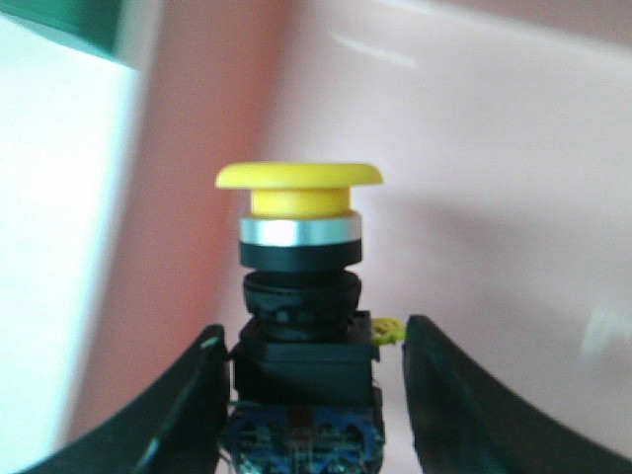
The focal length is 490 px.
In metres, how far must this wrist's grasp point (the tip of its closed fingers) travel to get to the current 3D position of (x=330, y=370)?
0.02

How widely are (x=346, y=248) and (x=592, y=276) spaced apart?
177 millimetres

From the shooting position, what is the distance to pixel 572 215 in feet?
0.75

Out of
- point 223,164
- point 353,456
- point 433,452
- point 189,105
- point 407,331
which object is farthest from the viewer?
point 223,164

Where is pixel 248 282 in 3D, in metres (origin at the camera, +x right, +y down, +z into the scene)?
(-0.014, 0.012, 0.105)

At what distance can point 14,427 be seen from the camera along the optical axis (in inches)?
10.96

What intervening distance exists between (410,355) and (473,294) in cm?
13.4

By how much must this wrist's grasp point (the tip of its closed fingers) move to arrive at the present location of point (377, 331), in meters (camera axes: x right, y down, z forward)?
(0.013, -0.006, 0.001)

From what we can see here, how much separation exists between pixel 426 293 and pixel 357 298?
0.461 ft

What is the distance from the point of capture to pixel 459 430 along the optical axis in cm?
8.2

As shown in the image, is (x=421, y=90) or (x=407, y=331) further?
(x=421, y=90)

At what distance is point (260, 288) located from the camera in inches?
3.99

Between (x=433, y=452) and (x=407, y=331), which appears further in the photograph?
(x=407, y=331)

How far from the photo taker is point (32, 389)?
27.7cm

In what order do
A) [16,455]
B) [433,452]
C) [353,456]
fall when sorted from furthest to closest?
[16,455] > [353,456] > [433,452]

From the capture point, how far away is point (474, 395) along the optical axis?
8.0 centimetres

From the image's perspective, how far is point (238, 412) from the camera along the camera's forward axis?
0.08 m

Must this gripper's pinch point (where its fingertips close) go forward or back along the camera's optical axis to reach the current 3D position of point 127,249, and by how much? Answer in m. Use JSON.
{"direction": "forward", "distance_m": 0.045}

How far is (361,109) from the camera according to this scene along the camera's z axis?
0.24 meters

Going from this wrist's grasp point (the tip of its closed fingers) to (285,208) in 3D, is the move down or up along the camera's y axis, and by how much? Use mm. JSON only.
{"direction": "up", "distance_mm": 35}

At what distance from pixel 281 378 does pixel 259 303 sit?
0.73 inches

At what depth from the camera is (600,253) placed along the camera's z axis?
22.7cm

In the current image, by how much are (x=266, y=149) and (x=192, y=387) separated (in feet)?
0.56

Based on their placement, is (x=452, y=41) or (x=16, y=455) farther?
(x=16, y=455)

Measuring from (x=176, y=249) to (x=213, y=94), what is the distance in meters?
0.06

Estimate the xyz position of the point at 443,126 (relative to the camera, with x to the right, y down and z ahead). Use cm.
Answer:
(6.3, -4.8, 23.6)

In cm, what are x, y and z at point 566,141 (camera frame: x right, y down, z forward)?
(11.8, -3.9, 22.8)
